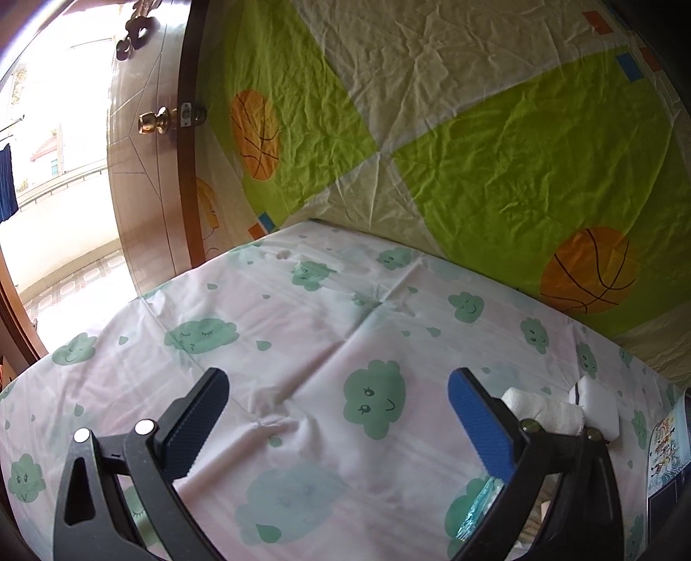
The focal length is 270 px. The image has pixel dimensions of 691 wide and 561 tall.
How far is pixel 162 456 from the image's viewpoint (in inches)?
2.15

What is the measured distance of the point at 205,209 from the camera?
1.947ft

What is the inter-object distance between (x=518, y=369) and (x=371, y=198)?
0.28 meters

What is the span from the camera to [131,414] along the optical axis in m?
0.13

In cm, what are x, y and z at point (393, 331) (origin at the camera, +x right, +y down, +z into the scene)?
(5.0, 3.2, 23.0)

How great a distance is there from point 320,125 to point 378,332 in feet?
0.95

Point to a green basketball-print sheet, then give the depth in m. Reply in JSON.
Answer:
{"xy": [518, 151], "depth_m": 0.206}

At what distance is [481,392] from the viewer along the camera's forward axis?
86 mm

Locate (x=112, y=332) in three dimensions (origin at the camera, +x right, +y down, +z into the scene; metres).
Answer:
(-0.218, 0.036, 0.185)

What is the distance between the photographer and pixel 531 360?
211 millimetres

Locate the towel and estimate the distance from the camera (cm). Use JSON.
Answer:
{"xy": [540, 410], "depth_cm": 13.1}

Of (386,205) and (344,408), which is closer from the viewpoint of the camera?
(344,408)

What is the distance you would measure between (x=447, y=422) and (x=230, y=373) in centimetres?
16.0

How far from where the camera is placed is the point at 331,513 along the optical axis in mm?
106

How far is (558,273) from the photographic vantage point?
0.802 feet

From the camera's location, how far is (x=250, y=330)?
216mm

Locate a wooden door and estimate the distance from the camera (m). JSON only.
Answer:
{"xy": [147, 173], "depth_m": 0.502}

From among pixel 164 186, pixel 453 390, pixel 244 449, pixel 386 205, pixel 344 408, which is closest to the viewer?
pixel 453 390

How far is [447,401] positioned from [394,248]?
246 mm

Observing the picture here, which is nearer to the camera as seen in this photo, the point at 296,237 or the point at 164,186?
the point at 296,237
